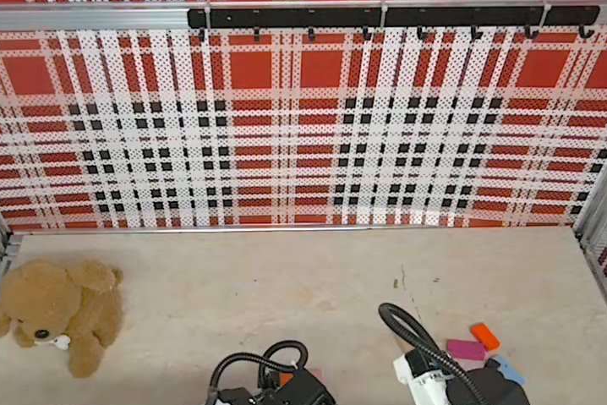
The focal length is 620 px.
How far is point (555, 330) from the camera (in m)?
1.075
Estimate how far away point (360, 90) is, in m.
1.043
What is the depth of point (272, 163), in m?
1.166
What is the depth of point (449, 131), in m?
1.114
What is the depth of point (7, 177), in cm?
116.4
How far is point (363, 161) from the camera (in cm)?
117.3
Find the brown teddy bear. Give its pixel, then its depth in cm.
(76, 309), 95.7 cm
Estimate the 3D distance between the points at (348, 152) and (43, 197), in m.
0.595
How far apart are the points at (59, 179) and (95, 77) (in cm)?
24.9
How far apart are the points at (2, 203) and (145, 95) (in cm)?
39.3
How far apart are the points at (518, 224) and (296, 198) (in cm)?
45.3
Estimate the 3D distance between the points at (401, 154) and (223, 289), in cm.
41.7
